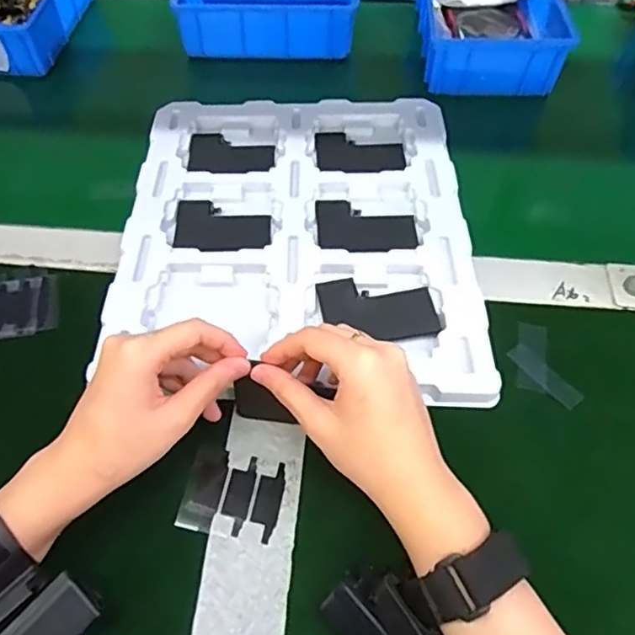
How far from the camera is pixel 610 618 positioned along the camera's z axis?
33.1 centimetres

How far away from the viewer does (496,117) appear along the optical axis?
604 millimetres

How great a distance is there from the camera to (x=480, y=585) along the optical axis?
28.3cm

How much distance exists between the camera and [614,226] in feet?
3.16

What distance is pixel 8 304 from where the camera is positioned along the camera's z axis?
1.437 feet

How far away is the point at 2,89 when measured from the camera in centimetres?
63.3

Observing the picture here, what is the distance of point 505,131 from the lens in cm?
61.8

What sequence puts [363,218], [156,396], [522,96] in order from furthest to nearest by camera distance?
[522,96], [363,218], [156,396]

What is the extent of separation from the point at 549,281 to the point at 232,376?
26.0 cm

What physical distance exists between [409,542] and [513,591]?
0.05 m

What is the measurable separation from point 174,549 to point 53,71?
1.851 feet

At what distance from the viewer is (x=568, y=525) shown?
0.36 meters

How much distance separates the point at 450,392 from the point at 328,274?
0.407 ft

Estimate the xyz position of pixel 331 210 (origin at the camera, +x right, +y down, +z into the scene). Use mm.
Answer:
(10, -90, 485)

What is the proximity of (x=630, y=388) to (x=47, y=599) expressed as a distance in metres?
0.37

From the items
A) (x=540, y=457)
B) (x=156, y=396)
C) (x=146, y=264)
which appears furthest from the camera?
(x=146, y=264)

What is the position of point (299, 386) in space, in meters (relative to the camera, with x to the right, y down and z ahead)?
(-0.012, 0.038, 0.334)

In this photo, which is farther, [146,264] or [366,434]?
[146,264]

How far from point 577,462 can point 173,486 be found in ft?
0.82

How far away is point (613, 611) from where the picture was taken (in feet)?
1.09

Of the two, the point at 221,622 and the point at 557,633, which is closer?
the point at 557,633

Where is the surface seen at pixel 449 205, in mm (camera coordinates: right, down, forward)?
(105, -92, 476)
